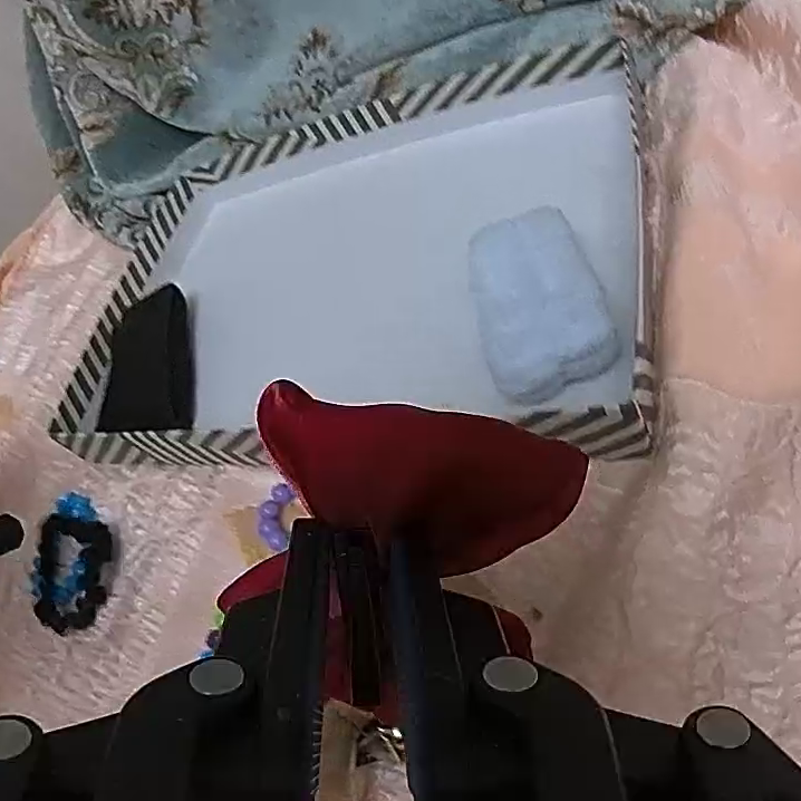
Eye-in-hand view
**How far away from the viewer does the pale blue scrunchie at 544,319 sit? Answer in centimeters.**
24 cm.

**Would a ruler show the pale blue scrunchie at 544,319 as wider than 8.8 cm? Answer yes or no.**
No.

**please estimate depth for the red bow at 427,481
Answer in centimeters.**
13 cm.

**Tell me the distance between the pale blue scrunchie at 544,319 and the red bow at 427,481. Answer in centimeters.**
13 cm.

